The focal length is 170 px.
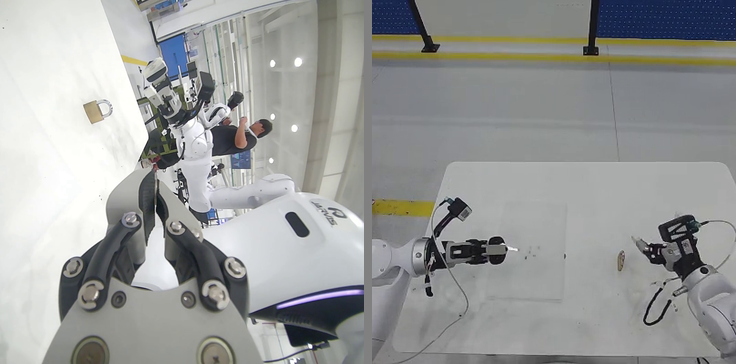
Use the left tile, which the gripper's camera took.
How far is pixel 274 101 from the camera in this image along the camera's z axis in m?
5.202

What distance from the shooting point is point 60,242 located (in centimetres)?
22.5

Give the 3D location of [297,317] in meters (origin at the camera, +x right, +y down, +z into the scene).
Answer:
(0.217, 0.252, 0.311)

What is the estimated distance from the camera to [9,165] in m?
0.170

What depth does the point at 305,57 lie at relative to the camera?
412.2 centimetres

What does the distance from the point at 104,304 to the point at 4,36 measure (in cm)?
35.9

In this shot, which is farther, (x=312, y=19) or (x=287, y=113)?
(x=287, y=113)

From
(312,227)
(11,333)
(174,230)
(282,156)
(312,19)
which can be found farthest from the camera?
(282,156)

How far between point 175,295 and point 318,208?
41.9 cm

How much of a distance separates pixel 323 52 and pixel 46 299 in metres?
5.857

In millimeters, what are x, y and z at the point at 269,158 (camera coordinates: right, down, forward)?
(2931, -784, 5917)

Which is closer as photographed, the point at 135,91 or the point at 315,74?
the point at 135,91

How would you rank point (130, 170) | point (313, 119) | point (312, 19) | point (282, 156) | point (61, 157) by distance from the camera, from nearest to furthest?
1. point (61, 157)
2. point (130, 170)
3. point (312, 19)
4. point (313, 119)
5. point (282, 156)

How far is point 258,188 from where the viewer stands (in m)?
0.603

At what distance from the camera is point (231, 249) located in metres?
0.388

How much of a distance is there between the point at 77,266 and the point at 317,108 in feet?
19.801

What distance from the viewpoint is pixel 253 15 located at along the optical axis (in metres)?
4.343

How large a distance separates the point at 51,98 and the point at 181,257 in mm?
340

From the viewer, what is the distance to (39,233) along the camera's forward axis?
19.4cm

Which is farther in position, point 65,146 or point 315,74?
point 315,74

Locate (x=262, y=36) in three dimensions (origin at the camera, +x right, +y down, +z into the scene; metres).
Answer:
(2.232, -3.962, 4.567)

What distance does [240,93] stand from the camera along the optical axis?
2475 millimetres

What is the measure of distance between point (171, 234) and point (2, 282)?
0.212 metres
